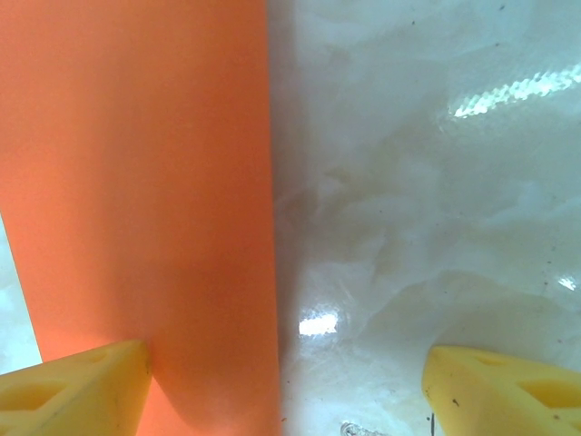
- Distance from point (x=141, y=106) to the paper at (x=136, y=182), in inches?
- 0.7 in
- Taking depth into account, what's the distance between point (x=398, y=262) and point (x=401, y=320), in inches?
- 0.6 in
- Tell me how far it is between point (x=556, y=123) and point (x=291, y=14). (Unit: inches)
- 2.2 in
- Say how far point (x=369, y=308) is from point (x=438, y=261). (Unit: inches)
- 0.8 in
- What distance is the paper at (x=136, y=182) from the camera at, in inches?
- 3.5 in
